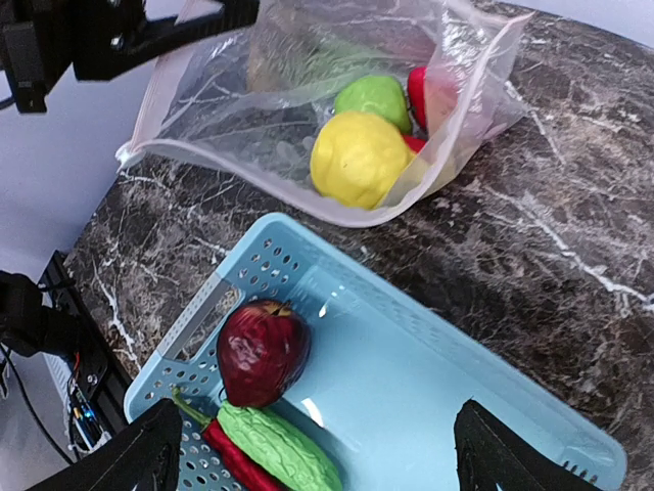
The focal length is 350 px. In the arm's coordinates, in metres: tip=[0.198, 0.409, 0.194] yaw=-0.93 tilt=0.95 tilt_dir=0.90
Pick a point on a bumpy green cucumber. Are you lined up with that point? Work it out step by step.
Bumpy green cucumber: at (264, 435)
Going straight down, the gripper lands at: (397, 411)
Gap right in the picture ≈ -0.094 m
Gap up in the picture ≈ -0.017 m
Picture right, in the arm's axes = (cos(yaw), sin(yaw)) = (cos(-0.93), sin(-0.93)) = (0.598, -0.802)
Picture up, in the arm's axes = (-sin(yaw), cos(yaw)) = (0.802, 0.598)
Move = gap right · picture right + gap up · picture up = -0.094 · (0.598, -0.802) + (-0.017) · (0.802, 0.598) = (-0.070, 0.065) m
New position = tip + move = (0.198, 0.409) + (-0.070, 0.065) = (0.128, 0.474) m
Length of the move = √((-0.070)² + 0.065²) = 0.096 m
Lined up (within 0.02 m)? 0.096 ≥ 0.02, so no
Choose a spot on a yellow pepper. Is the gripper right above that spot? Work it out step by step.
Yellow pepper: at (360, 155)
Going straight down, the gripper lands at: (397, 411)
Gap right in the picture ≈ 0.005 m (measured in the arm's xy plane; from this camera angle, the point appears left of the landing spot)
Gap up in the picture ≈ 0.146 m
Picture right, in the arm's axes = (cos(yaw), sin(yaw)) = (cos(-0.93), sin(-0.93)) = (0.598, -0.802)
Picture up, in the arm's axes = (-sin(yaw), cos(yaw)) = (0.802, 0.598)
Move = gap right · picture right + gap up · picture up = 0.005 · (0.598, -0.802) + 0.146 · (0.802, 0.598) = (0.120, 0.083) m
New position = tip + move = (0.198, 0.409) + (0.120, 0.083) = (0.318, 0.492) m
Length of the move = √(0.120² + 0.083²) = 0.146 m
Lined up (within 0.02 m)? 0.146 ≥ 0.02, so no
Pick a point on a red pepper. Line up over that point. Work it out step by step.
Red pepper: at (248, 473)
Going straight down, the gripper lands at: (397, 411)
Gap right in the picture ≈ -0.119 m
Gap up in the picture ≈ -0.054 m
Picture right, in the arm's axes = (cos(yaw), sin(yaw)) = (cos(-0.93), sin(-0.93)) = (0.598, -0.802)
Picture up, in the arm's axes = (-sin(yaw), cos(yaw)) = (0.802, 0.598)
Move = gap right · picture right + gap up · picture up = -0.119 · (0.598, -0.802) + (-0.054) · (0.802, 0.598) = (-0.114, 0.063) m
New position = tip + move = (0.198, 0.409) + (-0.114, 0.063) = (0.084, 0.472) m
Length of the move = √((-0.114)² + 0.063²) = 0.130 m
Lined up before moving (within 0.02 m)? 0.130 ≥ 0.02, so no
